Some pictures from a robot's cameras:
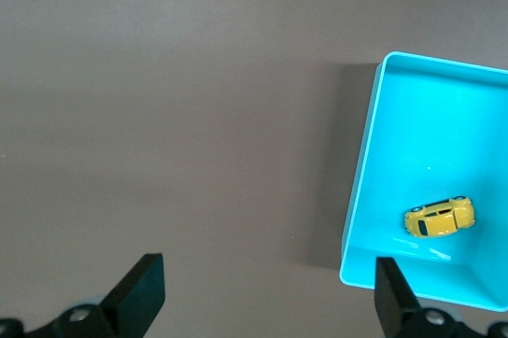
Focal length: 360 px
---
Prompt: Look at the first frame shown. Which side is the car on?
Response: right

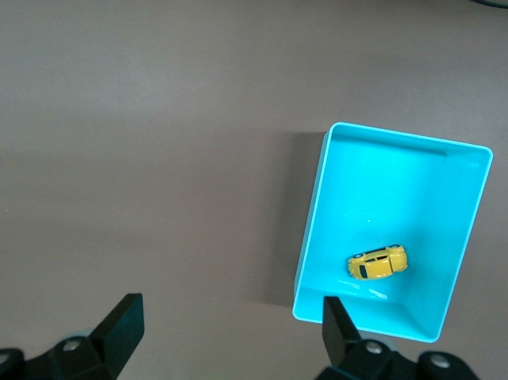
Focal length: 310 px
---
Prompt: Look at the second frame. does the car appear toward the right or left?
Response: right

